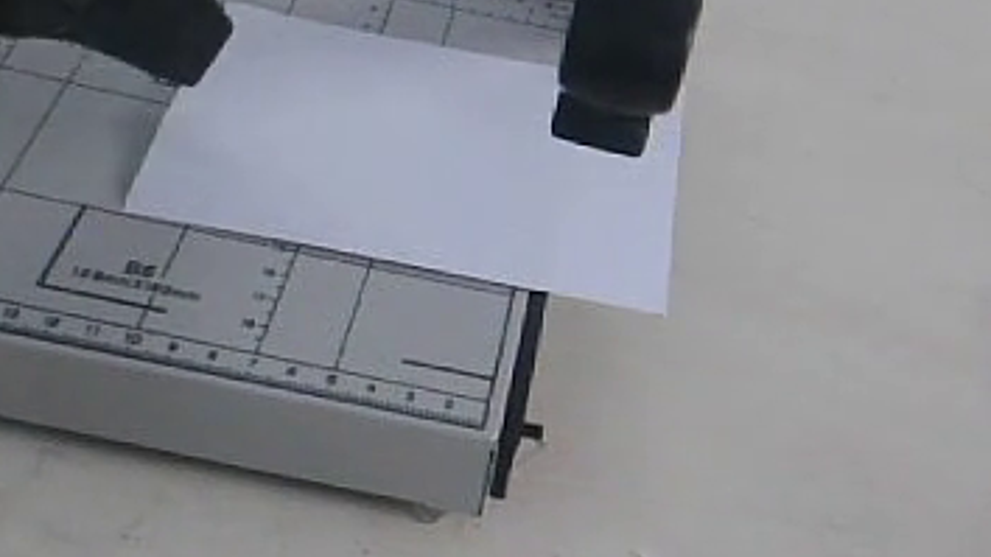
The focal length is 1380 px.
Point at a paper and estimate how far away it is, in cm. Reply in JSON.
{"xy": [412, 152], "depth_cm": 40.9}
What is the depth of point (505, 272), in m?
0.381
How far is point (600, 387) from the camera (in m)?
0.412
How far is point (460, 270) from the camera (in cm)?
37.9
